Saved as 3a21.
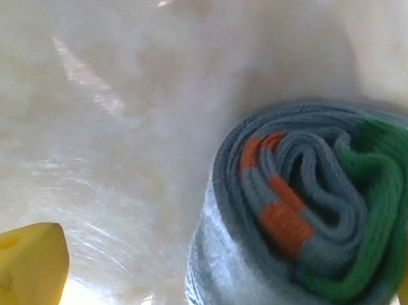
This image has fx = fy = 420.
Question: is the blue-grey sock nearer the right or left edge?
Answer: right

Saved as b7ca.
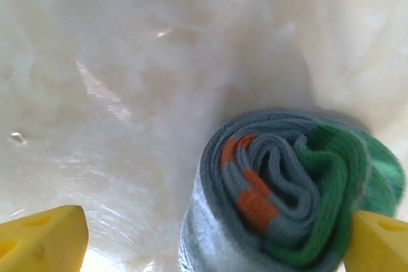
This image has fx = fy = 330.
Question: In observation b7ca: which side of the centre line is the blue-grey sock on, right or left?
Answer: right

